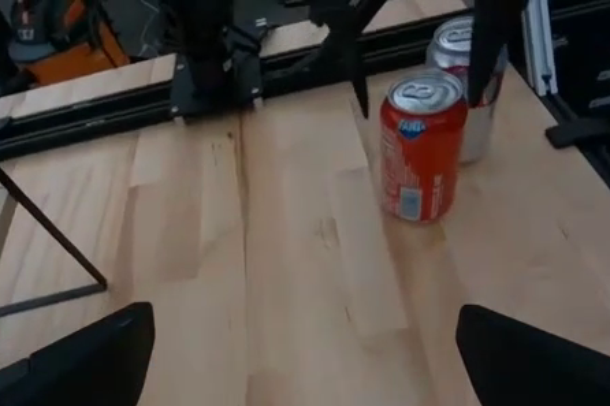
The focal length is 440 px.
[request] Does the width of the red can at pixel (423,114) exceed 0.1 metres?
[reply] No.
